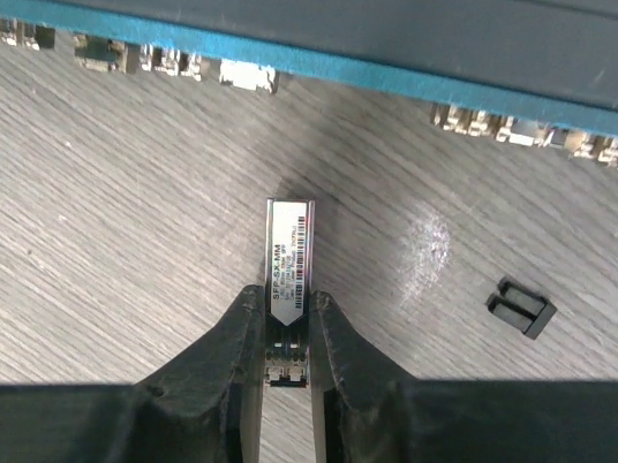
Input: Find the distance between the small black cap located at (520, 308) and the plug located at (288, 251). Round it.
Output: 7 centimetres
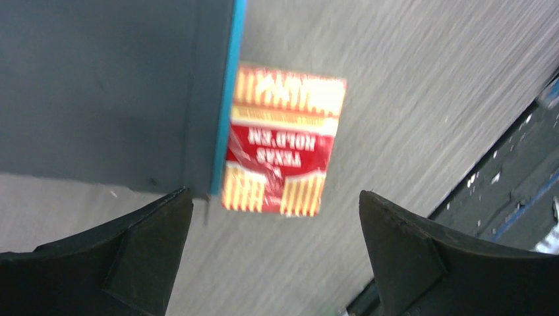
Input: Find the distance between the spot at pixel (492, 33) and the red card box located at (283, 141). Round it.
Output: 15 centimetres
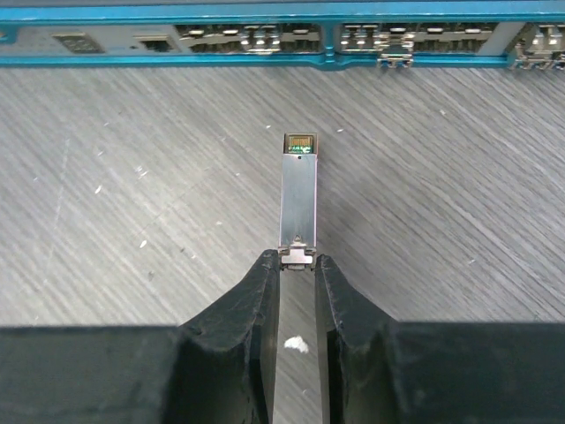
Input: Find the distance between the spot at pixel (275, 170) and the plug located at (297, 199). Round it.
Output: 3 centimetres
